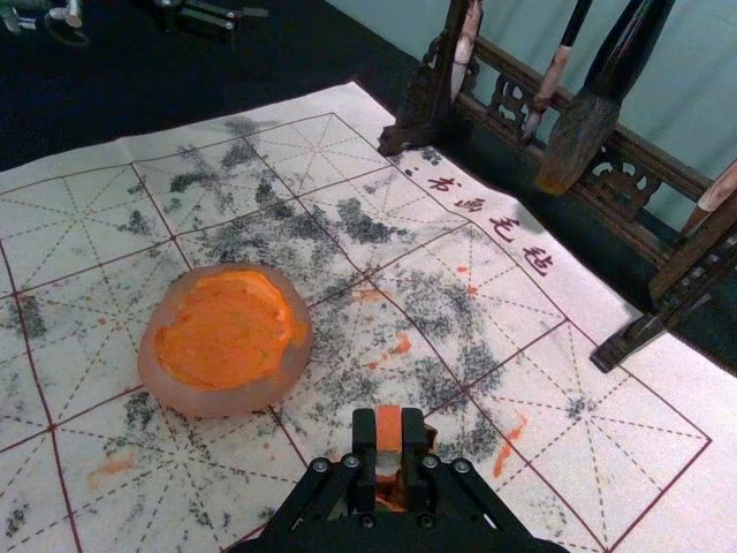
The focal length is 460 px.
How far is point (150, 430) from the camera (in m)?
0.232
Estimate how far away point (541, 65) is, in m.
0.436
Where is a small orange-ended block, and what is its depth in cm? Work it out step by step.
Position in the image: (387, 414)
Endpoints: (389, 406), (389, 451)
Span in pixels = 451 - 406 = 45 px
True span ≈ 1.5 cm
Depth = focal length * true span / span in pixels = 460 * 1.5 / 45 = 15.3 cm
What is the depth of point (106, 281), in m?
0.291
